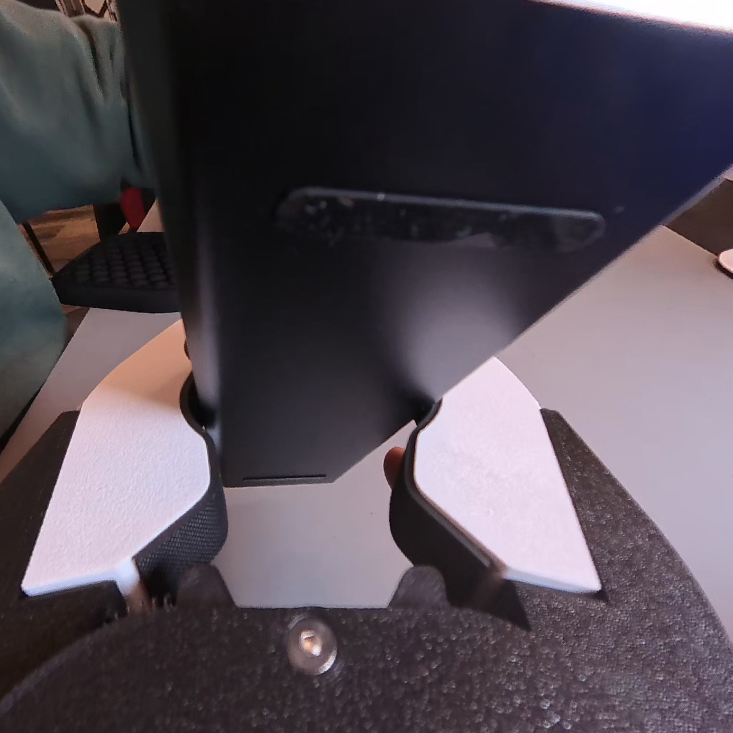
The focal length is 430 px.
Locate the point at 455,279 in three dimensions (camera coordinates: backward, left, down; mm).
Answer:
(-57, -11, -12)

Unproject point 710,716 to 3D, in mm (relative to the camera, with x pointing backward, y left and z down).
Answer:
(-55, -37, 38)

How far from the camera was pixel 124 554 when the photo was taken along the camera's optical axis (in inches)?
2.36

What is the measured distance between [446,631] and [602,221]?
0.05 meters

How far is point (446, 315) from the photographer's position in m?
0.06

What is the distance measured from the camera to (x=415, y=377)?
0.08 m

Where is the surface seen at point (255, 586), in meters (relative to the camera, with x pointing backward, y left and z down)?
(-0.194, 0.052, 0.099)

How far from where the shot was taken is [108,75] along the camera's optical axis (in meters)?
0.31

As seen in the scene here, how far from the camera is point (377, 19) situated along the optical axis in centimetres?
3.0

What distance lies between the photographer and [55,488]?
0.220ft

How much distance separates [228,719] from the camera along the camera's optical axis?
0.04 m

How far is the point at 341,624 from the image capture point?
5.3 cm

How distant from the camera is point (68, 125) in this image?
0.32m

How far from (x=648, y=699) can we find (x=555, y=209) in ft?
0.18

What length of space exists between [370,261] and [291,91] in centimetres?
2.2

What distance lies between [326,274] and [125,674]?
0.167 ft
